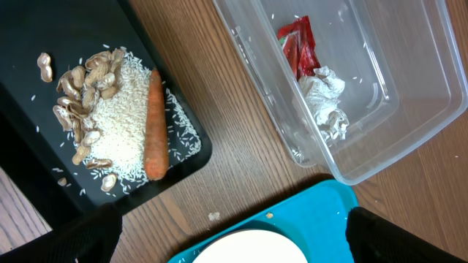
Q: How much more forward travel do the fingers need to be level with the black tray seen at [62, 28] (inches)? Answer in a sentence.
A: The along-axis distance from the fingertips to the black tray seen at [62, 28] works out to 8.1 inches.
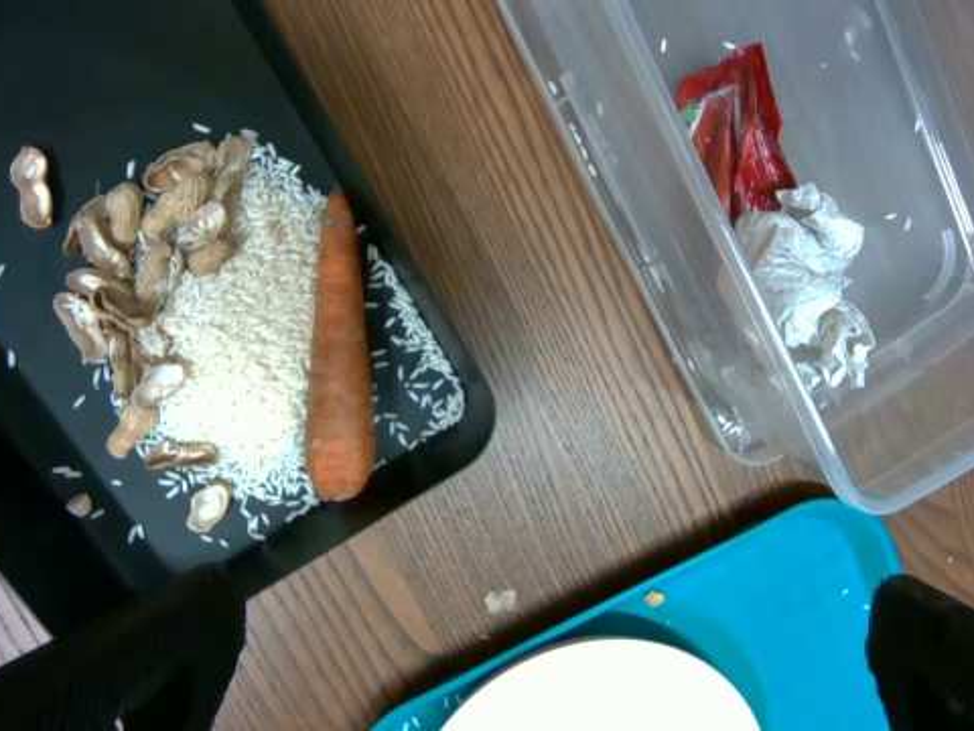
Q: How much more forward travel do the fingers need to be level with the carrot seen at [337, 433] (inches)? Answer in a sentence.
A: The along-axis distance from the fingertips to the carrot seen at [337, 433] works out to 6.1 inches.
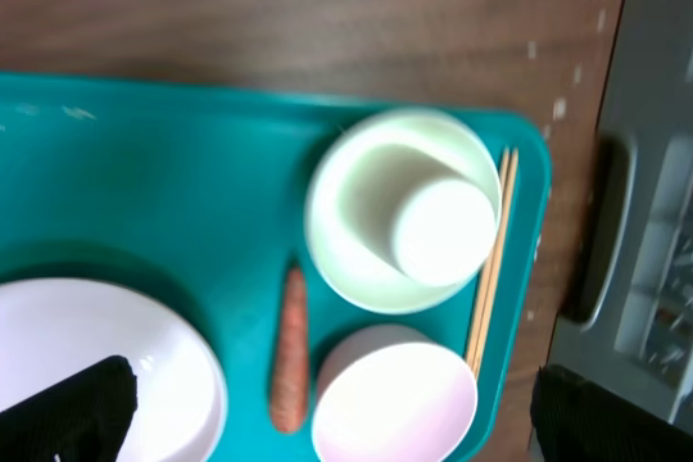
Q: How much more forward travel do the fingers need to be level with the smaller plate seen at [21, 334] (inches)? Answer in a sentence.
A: The along-axis distance from the fingertips to the smaller plate seen at [21, 334] works out to 5.0 inches.
